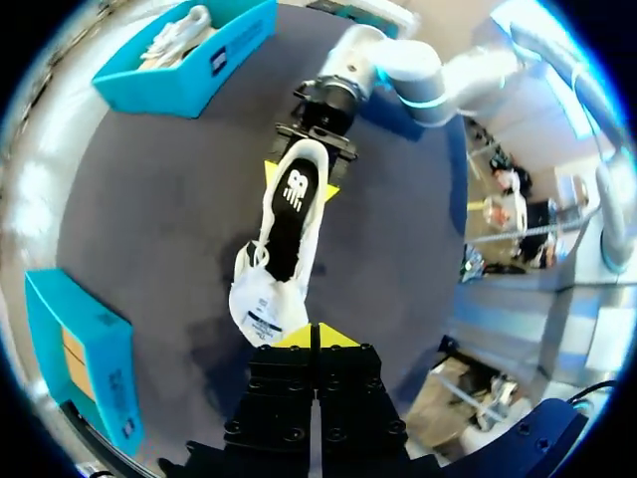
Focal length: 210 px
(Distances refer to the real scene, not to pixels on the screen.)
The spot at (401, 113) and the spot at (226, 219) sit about 0.459 metres from each other.
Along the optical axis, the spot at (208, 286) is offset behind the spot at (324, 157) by 0.059 metres.
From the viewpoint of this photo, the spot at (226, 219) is 0.313 metres away.
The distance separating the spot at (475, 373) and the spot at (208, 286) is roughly 2.256 metres.
